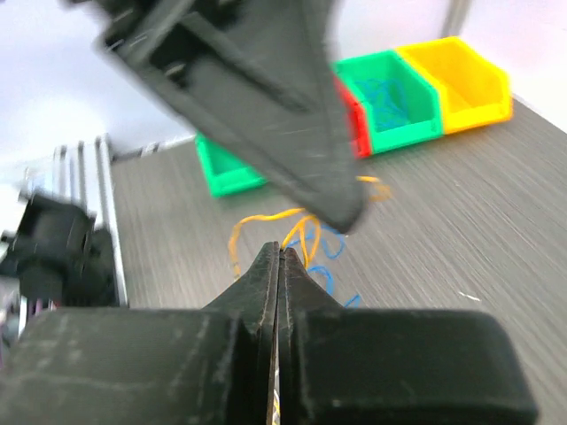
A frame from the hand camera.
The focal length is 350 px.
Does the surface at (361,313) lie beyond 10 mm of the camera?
yes

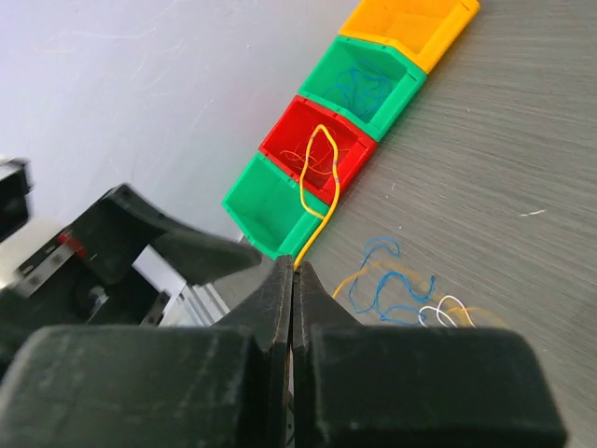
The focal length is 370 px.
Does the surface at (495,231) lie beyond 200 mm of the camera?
yes

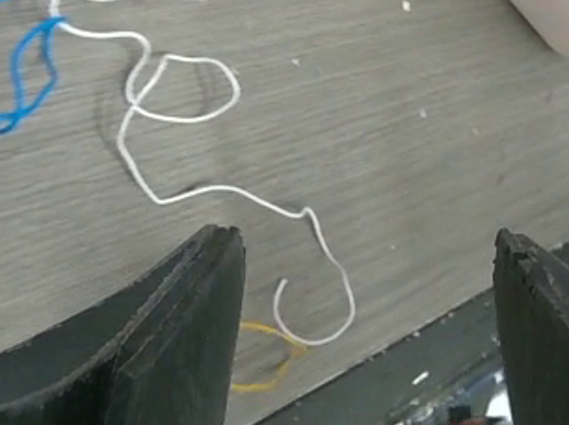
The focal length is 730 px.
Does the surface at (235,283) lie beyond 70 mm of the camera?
yes

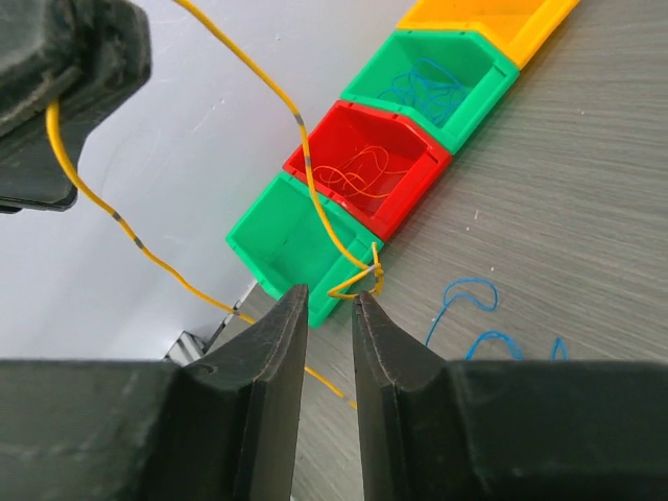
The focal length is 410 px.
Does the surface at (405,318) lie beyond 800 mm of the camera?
no

